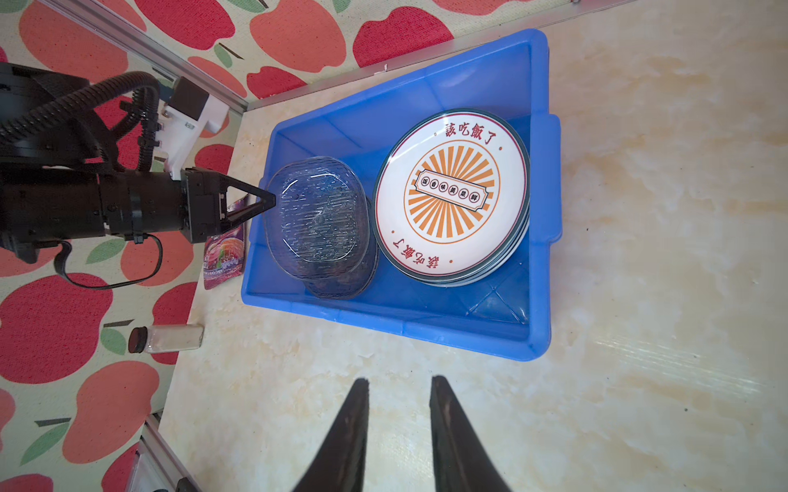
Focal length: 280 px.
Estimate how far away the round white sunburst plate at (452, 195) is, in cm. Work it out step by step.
Real size ≈ 18.2 cm
Edges: (451, 110), (451, 284)
Size in the image = 284 − 110 = 174 px
Distance = focal length × real size / size in the image = 280 × 18.2 / 174 = 29.3 cm
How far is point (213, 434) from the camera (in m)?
0.492
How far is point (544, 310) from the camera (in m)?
0.181
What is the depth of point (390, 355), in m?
0.341
